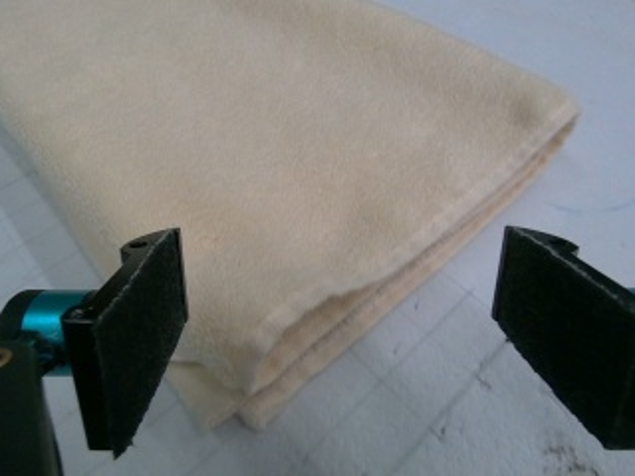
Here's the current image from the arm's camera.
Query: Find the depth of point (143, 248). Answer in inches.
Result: Looks like 3.4 in.
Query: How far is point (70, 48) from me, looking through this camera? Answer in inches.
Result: Somewhere near 8.4 in.
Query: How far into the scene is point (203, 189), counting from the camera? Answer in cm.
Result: I'd estimate 15.8 cm.
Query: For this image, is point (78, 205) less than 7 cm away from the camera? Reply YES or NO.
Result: NO.
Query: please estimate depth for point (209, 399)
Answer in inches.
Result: Maybe 5.1 in.
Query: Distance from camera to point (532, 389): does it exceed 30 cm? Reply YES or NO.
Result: NO.
